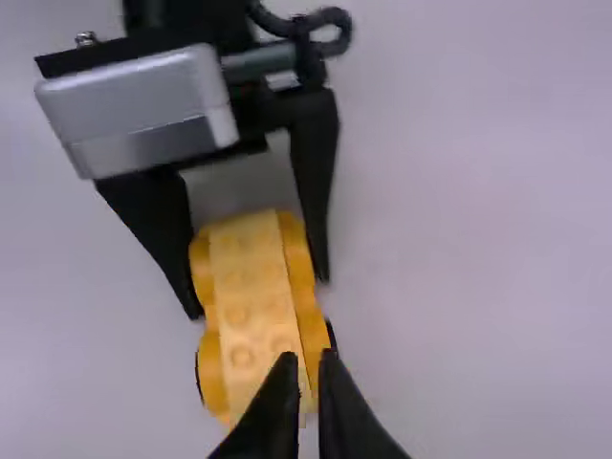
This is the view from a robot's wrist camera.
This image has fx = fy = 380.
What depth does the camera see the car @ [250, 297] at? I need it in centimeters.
15.6 centimeters

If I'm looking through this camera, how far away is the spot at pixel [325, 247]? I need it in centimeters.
17.5 centimeters

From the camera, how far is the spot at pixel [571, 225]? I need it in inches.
8.1 inches

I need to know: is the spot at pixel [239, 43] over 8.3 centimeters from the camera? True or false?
True

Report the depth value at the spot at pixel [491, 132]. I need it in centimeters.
23.4 centimeters

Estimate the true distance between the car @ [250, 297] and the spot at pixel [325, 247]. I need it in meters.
0.043 meters

